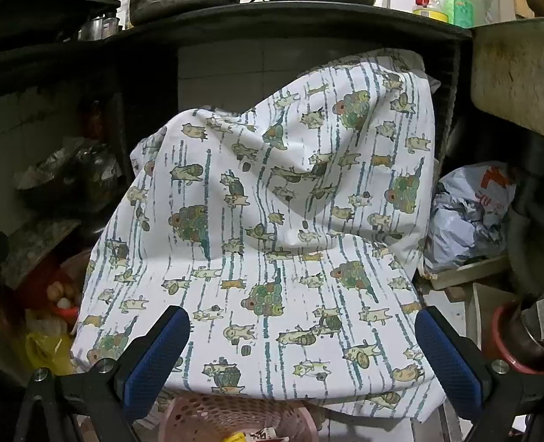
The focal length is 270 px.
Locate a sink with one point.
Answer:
(538, 81)

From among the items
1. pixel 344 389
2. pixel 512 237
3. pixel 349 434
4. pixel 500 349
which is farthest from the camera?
pixel 349 434

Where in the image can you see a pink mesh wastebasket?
(197, 422)

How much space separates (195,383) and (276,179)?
34.6cm

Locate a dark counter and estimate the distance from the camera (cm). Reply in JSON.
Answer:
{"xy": [303, 25], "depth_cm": 50.1}

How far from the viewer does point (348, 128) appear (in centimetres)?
41.8

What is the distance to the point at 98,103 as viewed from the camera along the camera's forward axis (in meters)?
0.727

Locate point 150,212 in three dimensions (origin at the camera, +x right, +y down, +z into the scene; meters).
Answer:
(-0.208, -0.015, 0.434)

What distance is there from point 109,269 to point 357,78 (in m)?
0.578

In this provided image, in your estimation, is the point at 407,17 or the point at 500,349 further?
the point at 407,17

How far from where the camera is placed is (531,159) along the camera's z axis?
33.9 cm

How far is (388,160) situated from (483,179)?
0.256 meters

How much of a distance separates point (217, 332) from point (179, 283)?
132 mm

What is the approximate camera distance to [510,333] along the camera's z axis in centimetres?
31.3

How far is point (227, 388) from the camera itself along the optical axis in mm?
282

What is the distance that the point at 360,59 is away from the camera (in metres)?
0.437

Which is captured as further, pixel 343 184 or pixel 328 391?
pixel 343 184

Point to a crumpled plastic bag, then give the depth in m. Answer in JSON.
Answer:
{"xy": [467, 214], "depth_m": 0.501}

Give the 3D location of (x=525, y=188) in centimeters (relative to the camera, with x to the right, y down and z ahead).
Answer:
(50.5, -7.1, 36.6)

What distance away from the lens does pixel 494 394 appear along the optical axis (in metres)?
0.044

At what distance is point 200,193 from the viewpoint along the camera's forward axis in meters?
0.425
